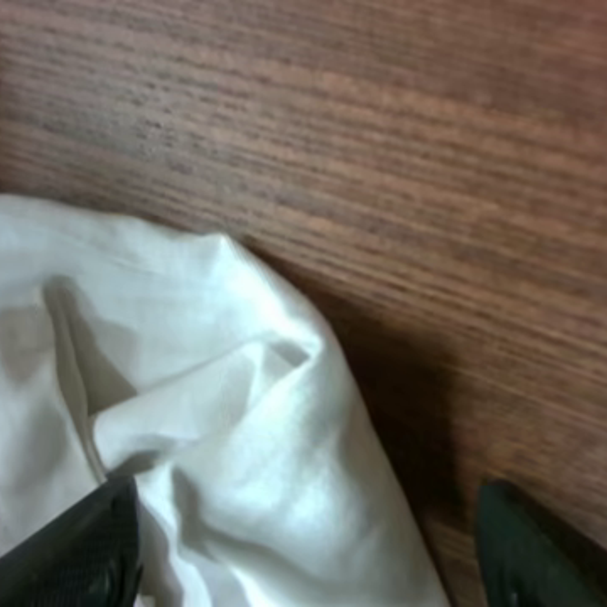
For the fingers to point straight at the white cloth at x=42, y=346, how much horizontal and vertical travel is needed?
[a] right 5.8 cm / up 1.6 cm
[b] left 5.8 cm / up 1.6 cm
[b] left 5.8 cm / up 1.6 cm
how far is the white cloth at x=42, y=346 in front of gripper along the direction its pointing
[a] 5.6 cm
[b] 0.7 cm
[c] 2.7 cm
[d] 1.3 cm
[c] 2.7 cm
